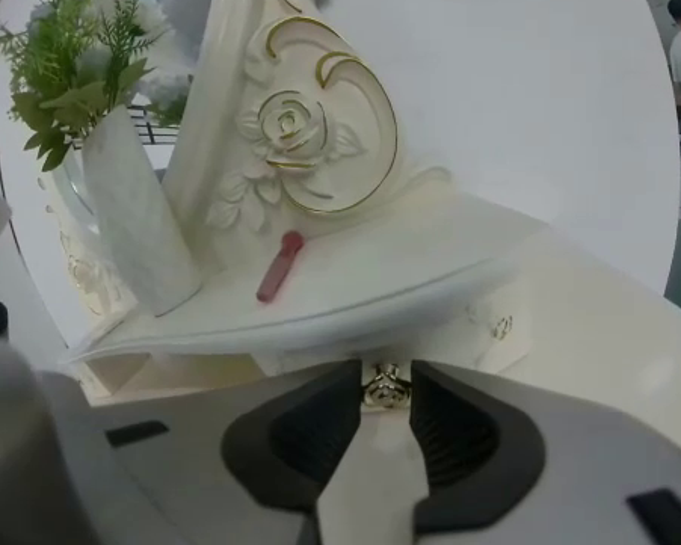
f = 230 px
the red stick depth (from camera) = 15 centimeters
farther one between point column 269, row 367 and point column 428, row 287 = point column 269, row 367
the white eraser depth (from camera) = not visible
